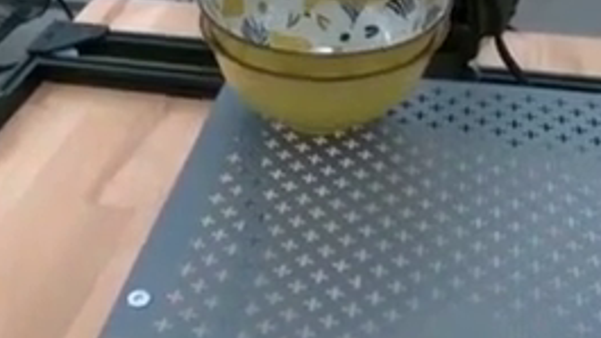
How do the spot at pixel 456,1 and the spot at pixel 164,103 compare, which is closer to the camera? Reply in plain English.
Pretty sure it's the spot at pixel 456,1.
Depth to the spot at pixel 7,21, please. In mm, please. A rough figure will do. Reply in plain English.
I'd estimate 2575 millimeters.
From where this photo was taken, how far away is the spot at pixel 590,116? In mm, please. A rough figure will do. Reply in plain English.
It's about 397 millimeters away.
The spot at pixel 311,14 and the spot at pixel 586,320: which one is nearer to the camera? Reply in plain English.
The spot at pixel 586,320 is closer to the camera.
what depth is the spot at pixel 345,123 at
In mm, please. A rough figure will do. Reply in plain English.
367 millimeters.
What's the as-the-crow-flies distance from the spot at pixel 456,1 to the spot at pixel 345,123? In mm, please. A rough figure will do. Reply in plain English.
Roughly 223 millimeters.
